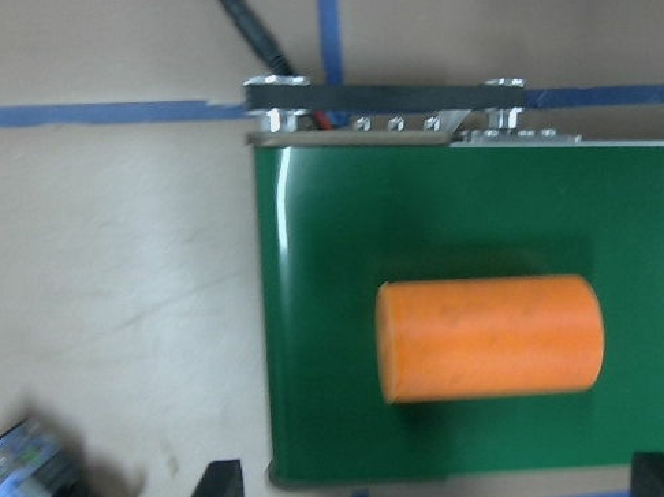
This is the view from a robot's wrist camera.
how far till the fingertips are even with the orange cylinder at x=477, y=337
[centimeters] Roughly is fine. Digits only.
7

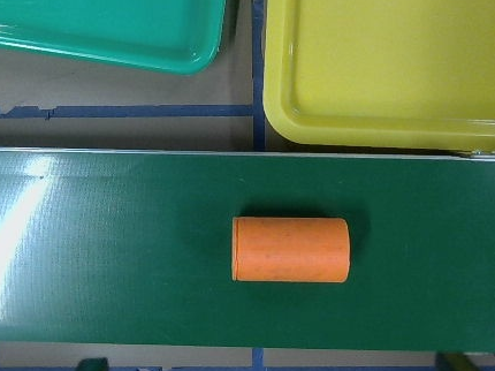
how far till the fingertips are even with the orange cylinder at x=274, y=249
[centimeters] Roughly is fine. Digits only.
21

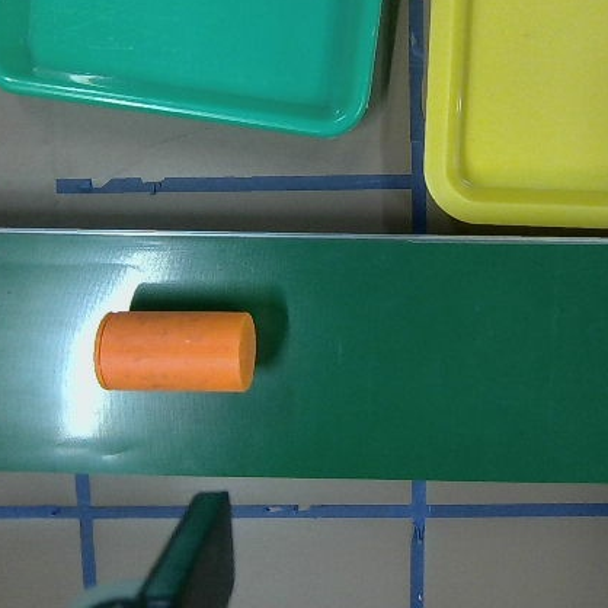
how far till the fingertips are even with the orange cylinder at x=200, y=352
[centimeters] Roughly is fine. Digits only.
21

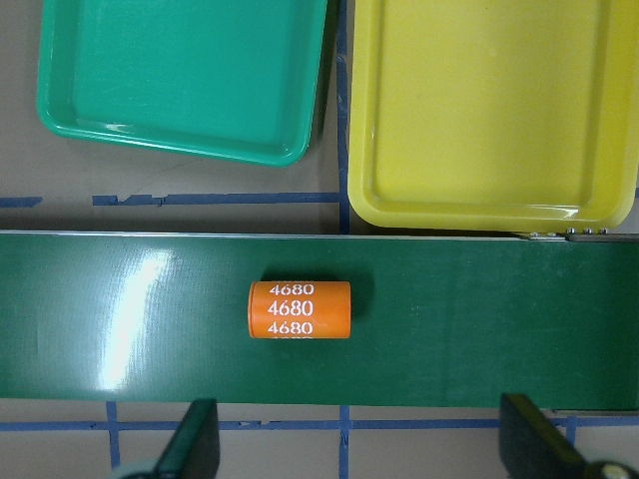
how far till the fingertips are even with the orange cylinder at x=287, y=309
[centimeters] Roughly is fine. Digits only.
20

